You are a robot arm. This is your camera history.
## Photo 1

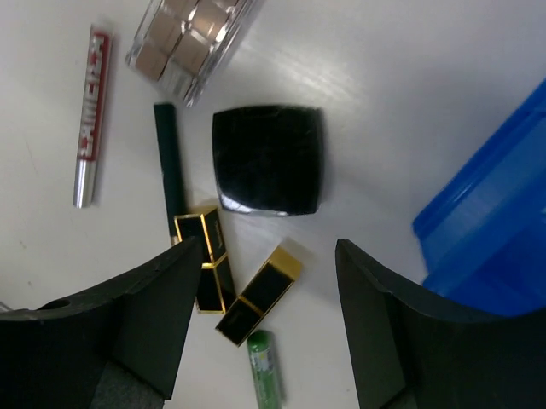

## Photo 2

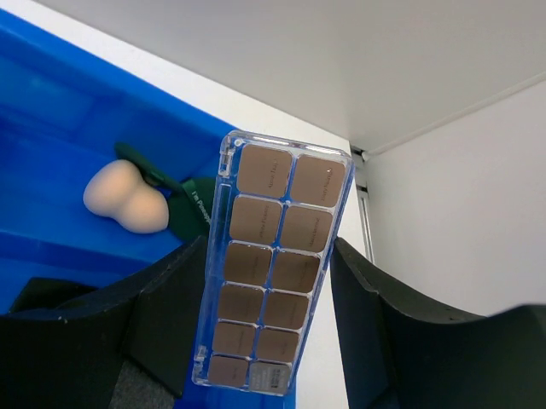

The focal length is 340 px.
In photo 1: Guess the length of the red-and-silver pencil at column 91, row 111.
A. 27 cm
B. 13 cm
B
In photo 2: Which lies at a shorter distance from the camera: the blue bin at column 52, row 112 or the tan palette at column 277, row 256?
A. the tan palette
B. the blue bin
A
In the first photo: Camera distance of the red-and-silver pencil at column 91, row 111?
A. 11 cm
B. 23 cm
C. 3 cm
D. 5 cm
B
